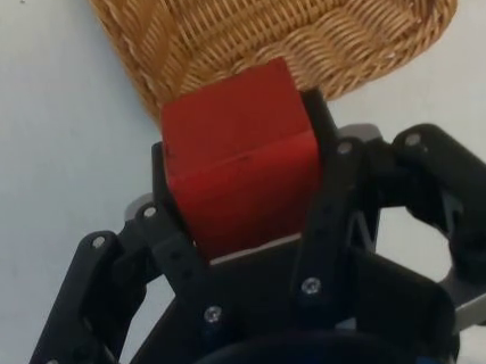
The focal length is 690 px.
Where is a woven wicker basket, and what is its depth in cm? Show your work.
Location: (188, 21)
Opposite edges: (109, 36), (439, 36)
Apparent size = 439 - 109 = 330 px
Actual size ~ 19.7 cm
Depth = focal length * actual size / apparent size = 690 * 19.7 / 330 = 41.2 cm
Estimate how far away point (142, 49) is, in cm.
42.1
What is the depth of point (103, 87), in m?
0.492
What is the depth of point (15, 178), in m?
0.535
